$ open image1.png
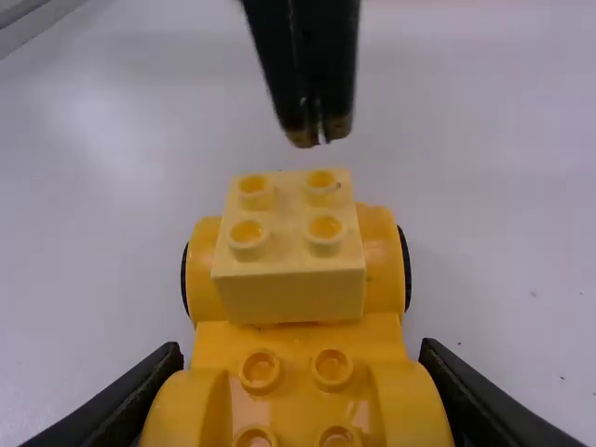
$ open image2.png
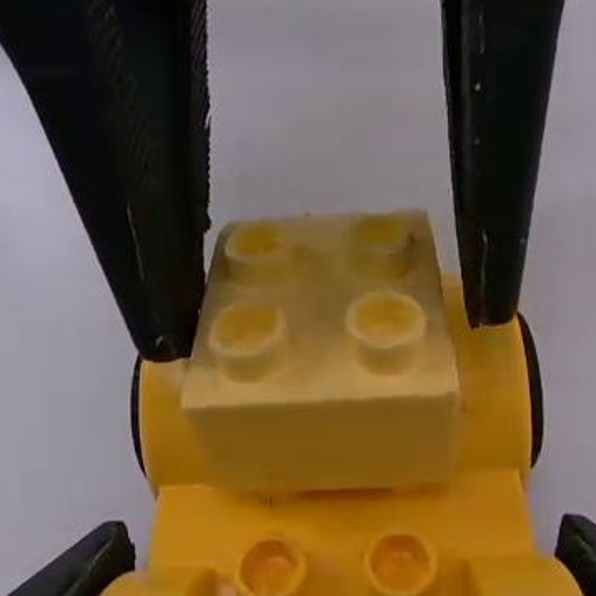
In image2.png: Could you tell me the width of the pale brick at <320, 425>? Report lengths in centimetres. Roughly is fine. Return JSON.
{"answer_cm": 3}
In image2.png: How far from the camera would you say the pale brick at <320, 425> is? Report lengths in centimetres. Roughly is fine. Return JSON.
{"answer_cm": 8}
